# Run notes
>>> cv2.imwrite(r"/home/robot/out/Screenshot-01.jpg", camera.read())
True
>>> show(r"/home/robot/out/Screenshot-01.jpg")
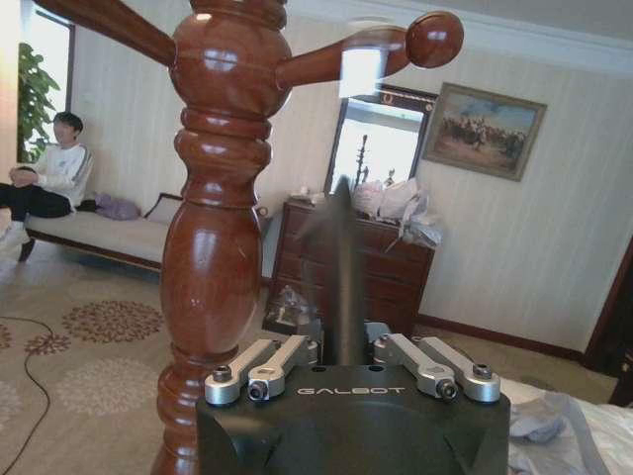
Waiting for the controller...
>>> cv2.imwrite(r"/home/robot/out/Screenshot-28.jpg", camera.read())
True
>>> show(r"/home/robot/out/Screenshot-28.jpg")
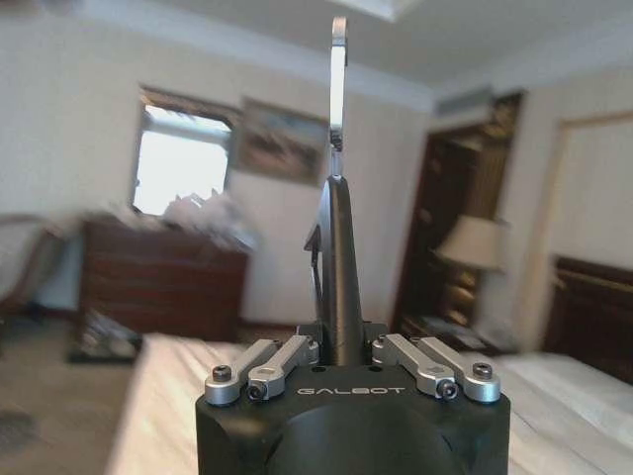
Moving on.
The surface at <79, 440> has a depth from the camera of 5.7 ft.
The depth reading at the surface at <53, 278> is 9.6 ft.
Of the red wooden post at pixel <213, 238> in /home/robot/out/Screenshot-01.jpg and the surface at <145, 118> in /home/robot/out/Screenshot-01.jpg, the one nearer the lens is the red wooden post at pixel <213, 238> in /home/robot/out/Screenshot-01.jpg.
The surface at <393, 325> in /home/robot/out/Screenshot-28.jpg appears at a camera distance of 12.6 ft.
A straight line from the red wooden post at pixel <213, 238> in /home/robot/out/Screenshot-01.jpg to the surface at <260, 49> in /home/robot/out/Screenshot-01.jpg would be 0.5 ft long.
